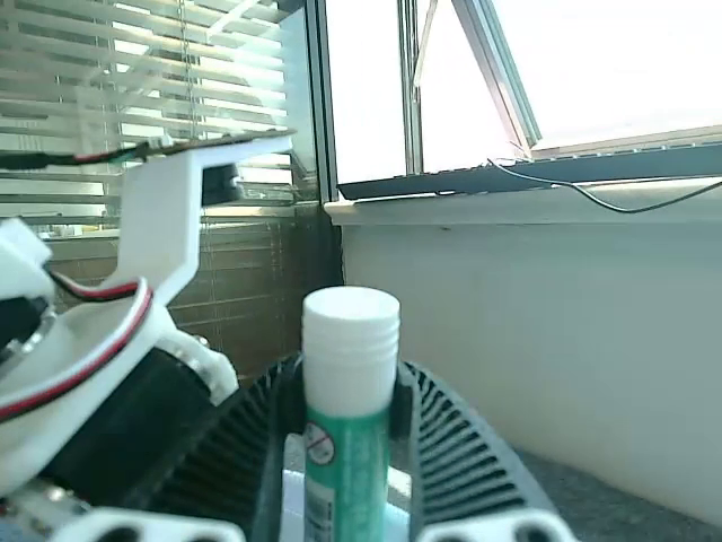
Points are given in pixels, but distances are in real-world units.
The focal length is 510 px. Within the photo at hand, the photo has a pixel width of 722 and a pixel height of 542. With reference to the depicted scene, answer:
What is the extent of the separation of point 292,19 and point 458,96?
325 millimetres

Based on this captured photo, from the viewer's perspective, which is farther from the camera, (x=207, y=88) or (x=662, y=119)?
(x=662, y=119)

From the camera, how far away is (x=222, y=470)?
0.288 ft

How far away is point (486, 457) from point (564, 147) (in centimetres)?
92.0

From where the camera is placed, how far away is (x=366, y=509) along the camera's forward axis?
0.394 ft

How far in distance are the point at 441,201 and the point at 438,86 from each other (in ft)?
1.510

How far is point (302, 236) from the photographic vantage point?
78.4 cm

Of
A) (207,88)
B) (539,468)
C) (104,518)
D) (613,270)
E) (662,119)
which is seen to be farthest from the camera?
(662,119)

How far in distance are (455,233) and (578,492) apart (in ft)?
0.940

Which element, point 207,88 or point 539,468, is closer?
point 539,468

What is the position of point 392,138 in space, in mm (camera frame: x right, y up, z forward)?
(32, 238, 910)

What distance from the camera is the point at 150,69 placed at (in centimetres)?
66.4

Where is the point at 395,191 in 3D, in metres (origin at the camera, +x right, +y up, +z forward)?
(0.024, 0.092, 0.581)

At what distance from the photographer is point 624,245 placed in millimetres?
433

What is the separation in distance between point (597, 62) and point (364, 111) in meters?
0.388

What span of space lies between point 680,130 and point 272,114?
2.035ft

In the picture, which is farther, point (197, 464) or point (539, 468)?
point (539, 468)

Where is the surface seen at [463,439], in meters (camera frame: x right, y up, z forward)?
(0.017, -0.032, 0.096)

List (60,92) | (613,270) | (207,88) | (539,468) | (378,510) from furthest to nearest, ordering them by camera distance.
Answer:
(207,88)
(60,92)
(539,468)
(613,270)
(378,510)

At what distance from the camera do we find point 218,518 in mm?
78

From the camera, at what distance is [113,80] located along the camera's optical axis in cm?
63.8

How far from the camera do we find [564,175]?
1.406 ft

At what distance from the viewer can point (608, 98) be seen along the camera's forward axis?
84.1 centimetres
